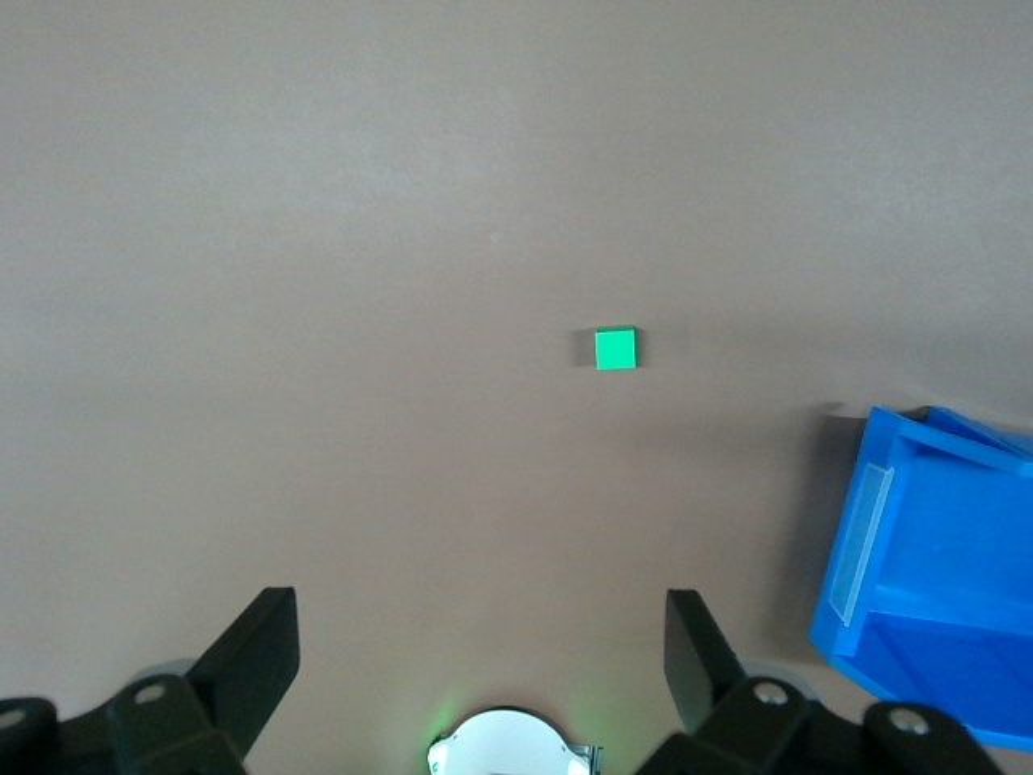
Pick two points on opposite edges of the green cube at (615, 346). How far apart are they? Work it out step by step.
Physical size ≈ 3.7 cm
Endpoints: (614, 328), (617, 369)
Size in pixels = √((617 - 614)² + (369 - 328)²) = 41 px
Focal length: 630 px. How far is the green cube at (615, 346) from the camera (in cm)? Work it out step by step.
Depth = focal length × physical size / size in pixels = 630 × 3.7 / 41 = 56.9 cm
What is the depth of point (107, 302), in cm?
64.6
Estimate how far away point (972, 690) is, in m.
0.542
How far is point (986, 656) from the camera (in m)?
0.593
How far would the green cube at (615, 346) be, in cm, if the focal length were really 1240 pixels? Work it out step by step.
Depth = focal length × physical size / size in pixels = 1240 × 3.7 / 41 = 111.9 cm
